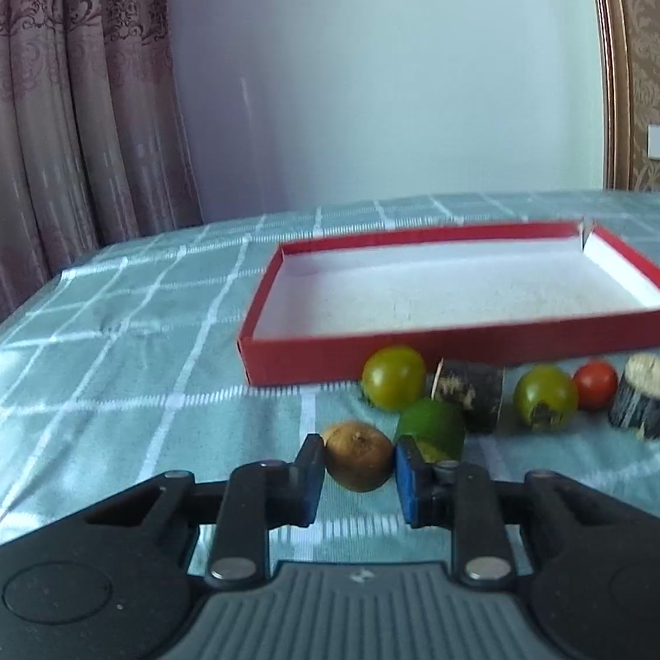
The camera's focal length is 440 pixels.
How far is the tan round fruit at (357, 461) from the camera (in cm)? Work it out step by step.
Real span ~ 2.5 cm
Edges: (357, 421), (357, 492)
Span in the image = 492 - 421 = 71 px
Depth = focal length * real span / span in the image = 440 * 2.5 / 71 = 15.5 cm
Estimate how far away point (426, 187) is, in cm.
117.7
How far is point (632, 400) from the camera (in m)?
0.190
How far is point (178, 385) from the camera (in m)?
0.276
